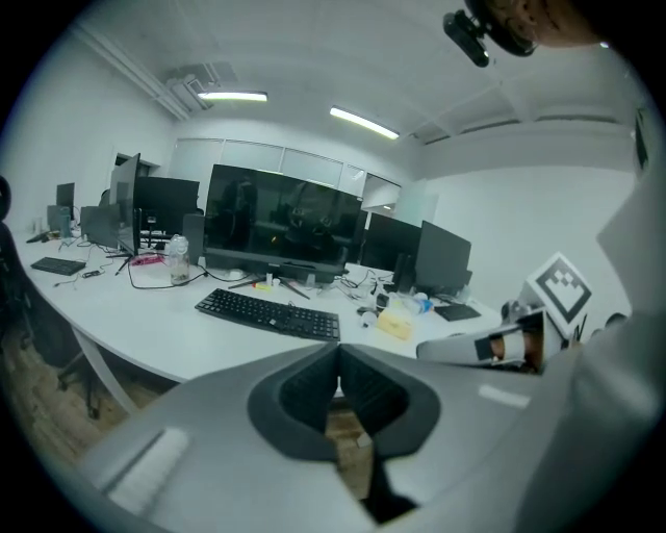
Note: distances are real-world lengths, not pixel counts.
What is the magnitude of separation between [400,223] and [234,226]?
3.272ft

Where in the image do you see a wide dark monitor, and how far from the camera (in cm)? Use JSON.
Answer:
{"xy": [276, 225], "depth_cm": 58.5}

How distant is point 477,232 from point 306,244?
246.4 cm

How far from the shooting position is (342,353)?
10.1 cm

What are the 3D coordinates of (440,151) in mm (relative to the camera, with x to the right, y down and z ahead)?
(2194, -2397, 2449)

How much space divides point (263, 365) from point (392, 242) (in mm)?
1111

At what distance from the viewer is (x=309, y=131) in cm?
247.2

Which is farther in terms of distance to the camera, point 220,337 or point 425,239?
point 425,239

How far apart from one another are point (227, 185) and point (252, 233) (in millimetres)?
212

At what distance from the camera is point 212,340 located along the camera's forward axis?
12.05 inches

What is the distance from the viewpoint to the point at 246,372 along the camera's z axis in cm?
6.0

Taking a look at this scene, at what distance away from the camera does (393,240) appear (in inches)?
41.76

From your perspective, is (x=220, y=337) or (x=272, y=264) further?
(x=272, y=264)

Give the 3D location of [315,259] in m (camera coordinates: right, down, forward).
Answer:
(-0.083, -0.030, 0.673)

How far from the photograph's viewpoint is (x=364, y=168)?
9.523 ft

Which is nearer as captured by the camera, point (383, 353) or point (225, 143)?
point (383, 353)

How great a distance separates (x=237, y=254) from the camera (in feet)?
1.92

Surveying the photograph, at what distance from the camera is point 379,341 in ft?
1.52
